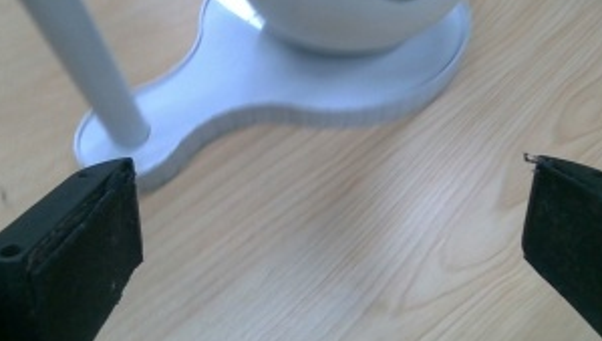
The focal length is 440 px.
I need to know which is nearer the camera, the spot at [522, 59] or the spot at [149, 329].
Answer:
The spot at [149, 329], by the look of it.
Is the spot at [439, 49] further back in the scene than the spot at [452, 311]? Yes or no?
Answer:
Yes.
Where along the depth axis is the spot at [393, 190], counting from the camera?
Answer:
The depth is 21.7 cm.
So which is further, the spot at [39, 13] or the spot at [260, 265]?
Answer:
The spot at [260, 265] sits farther back.
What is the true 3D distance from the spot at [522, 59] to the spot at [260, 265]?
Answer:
Around 19.8 cm, point to point.
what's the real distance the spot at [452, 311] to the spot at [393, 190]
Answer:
I'd say 6.0 cm.
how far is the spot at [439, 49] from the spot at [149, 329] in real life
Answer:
Around 20.9 cm, point to point.
